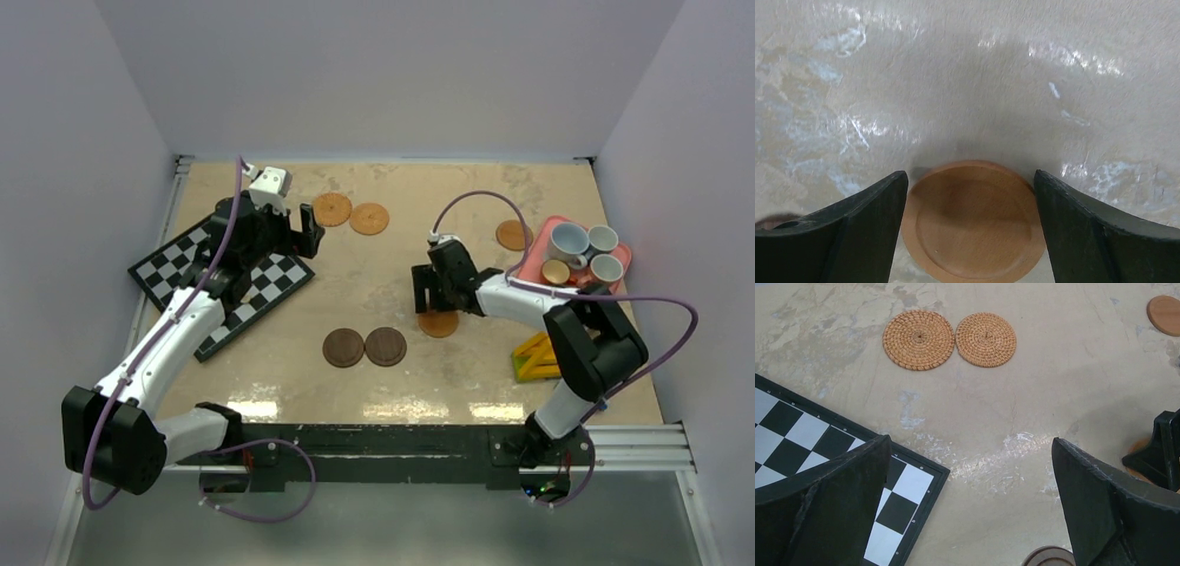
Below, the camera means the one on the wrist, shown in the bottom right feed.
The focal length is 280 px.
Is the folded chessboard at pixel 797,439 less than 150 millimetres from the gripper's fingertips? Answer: no
